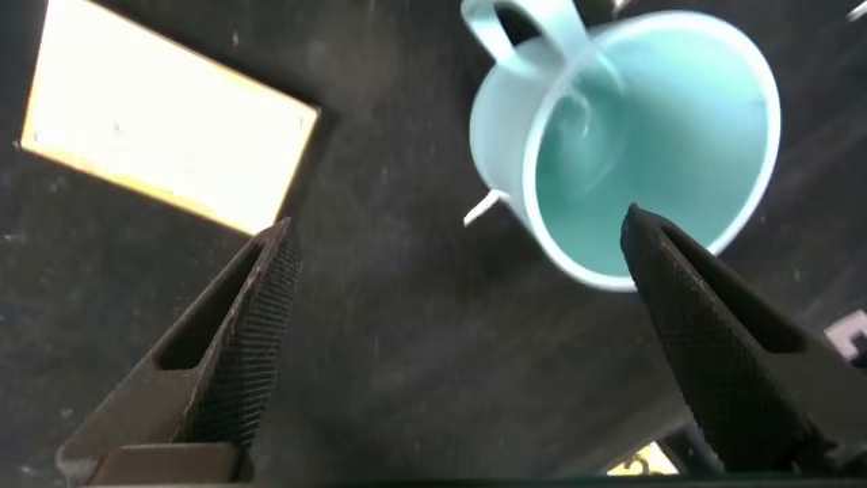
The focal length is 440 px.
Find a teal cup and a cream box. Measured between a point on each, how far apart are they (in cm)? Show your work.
Teal cup: at (637, 136), depth ≈ 18.5 cm
Cream box: at (161, 129), depth ≈ 17.1 cm
Difference in the image plane ≈ 19.4 cm
Depth difference = 18.5 - 17.1 = 1.4 cm
Total distance = √(difference in the image plane² + depth difference²) = √(19.4² + 1.4²) = 19.5 cm
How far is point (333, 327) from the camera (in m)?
0.227
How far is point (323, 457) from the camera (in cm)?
25.8
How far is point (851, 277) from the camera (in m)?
0.277
